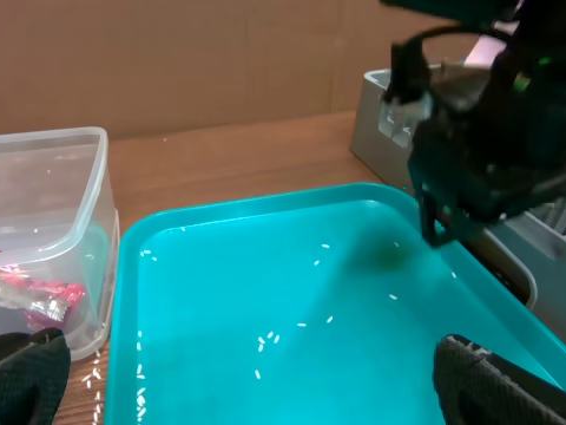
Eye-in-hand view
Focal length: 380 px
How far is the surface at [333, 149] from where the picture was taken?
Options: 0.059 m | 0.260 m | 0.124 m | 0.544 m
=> 0.544 m
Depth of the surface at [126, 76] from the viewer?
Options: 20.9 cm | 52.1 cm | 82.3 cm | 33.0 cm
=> 52.1 cm
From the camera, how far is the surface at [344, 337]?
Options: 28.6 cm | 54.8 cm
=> 28.6 cm
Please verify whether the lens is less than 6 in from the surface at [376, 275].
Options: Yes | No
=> No
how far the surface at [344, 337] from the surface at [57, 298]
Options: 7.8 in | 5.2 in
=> 7.8 in
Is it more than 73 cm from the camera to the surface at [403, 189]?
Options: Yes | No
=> No
